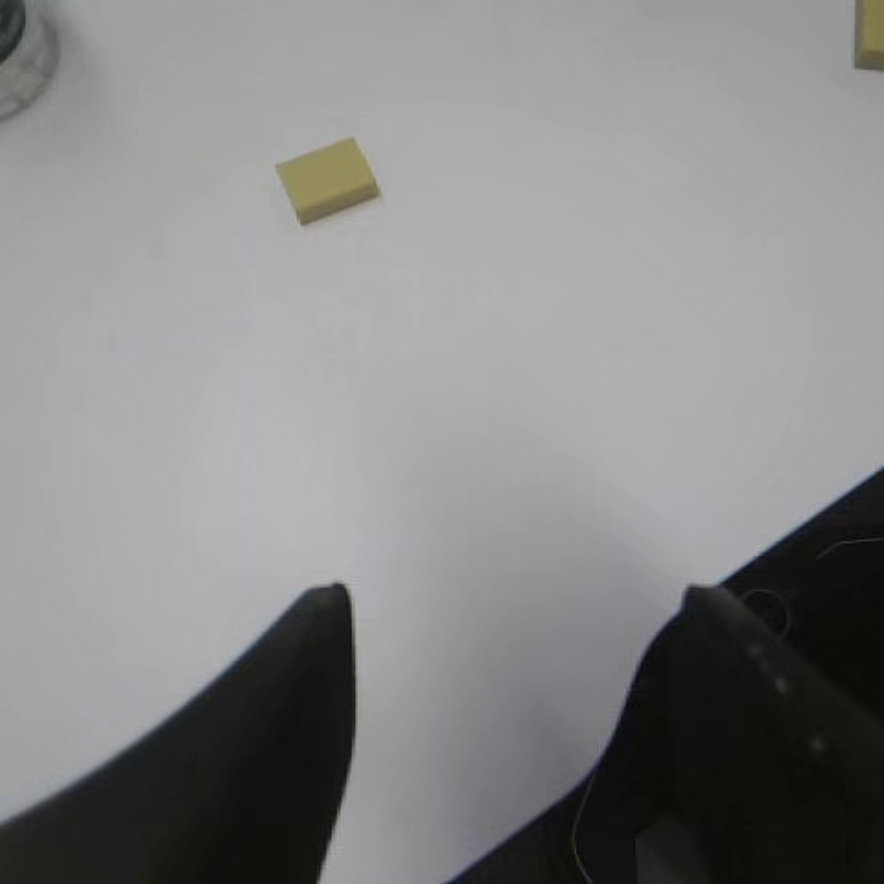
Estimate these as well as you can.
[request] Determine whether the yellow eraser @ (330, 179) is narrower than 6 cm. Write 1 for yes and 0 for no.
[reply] 1
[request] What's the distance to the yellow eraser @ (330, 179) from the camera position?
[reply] I'd estimate 0.336 m.
